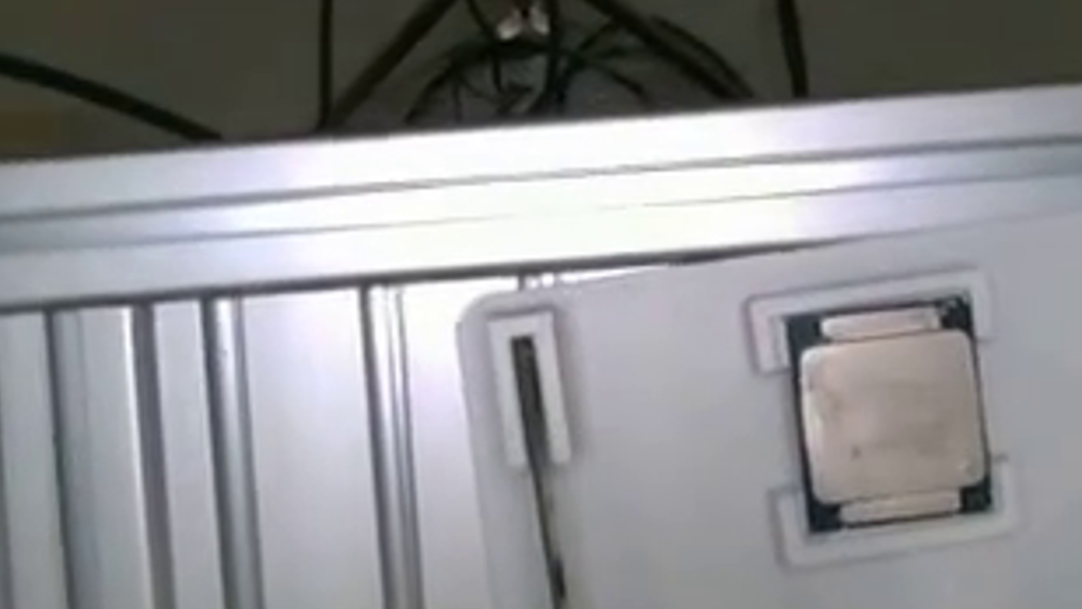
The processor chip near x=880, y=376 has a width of 4 centimetres.
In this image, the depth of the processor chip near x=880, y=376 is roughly 32 centimetres.
